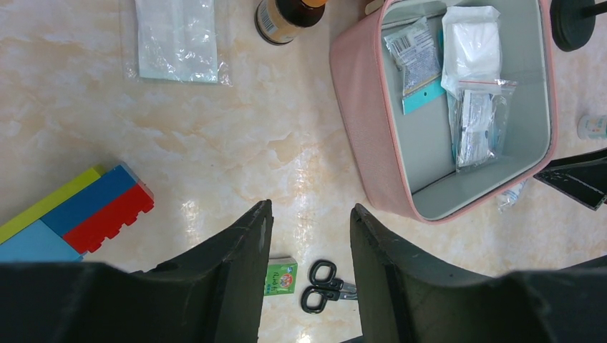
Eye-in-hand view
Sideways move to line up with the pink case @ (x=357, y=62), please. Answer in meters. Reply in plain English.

With respect to the gripper tips, the lateral displacement of the pink case @ (x=357, y=62) is 0.05 meters right.

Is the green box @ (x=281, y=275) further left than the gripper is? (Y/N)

Y.

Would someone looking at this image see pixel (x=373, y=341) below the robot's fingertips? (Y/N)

Y.

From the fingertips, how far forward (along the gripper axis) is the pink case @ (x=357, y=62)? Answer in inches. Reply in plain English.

The gripper's remaining advance to be level with the pink case @ (x=357, y=62) is 7 inches.

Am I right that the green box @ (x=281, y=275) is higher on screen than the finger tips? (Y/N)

N.

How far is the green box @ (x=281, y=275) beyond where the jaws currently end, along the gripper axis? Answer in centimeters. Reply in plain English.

For the fingertips to be even with the green box @ (x=281, y=275), the arm must advance 4 centimeters.

